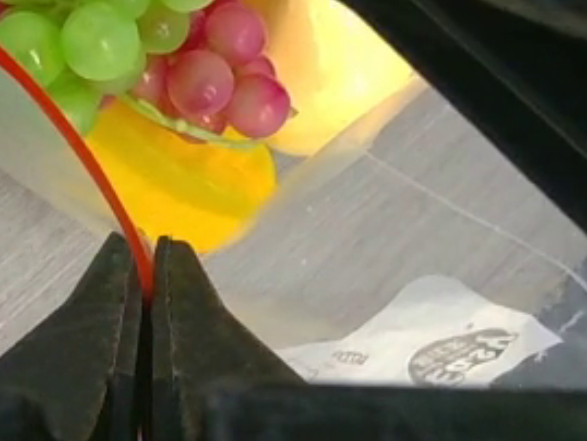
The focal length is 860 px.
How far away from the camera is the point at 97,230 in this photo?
1.120 feet

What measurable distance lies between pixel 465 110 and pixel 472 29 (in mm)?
24

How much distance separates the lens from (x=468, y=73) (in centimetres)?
11.8

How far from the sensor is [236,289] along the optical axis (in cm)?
38.0

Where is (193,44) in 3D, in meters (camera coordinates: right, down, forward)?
(-0.028, -0.049, 0.233)

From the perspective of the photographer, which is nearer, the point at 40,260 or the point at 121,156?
the point at 121,156

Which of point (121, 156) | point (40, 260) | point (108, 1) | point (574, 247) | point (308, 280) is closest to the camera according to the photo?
point (108, 1)

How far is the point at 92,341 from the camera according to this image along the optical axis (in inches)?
3.68

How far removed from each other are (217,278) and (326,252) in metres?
0.05

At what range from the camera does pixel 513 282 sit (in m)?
0.45

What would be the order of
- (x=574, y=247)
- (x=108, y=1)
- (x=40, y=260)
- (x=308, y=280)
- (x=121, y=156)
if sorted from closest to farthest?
(x=108, y=1) < (x=121, y=156) < (x=40, y=260) < (x=308, y=280) < (x=574, y=247)

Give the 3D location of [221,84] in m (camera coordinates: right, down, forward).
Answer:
(-0.020, -0.037, 0.232)

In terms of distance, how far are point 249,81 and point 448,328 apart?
0.768 feet

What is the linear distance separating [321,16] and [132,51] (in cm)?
8.6

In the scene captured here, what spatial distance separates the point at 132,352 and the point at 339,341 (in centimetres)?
32.0

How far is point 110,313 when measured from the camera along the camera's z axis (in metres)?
0.10

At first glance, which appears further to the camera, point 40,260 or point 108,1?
point 40,260

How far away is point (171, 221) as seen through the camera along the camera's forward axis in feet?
0.88

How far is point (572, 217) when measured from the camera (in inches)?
4.63

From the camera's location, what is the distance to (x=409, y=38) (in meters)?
0.12

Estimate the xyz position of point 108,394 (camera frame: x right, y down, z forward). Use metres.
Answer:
(-0.017, 0.016, 0.079)

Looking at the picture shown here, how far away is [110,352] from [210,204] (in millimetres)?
186

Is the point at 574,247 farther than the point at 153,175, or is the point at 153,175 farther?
the point at 574,247
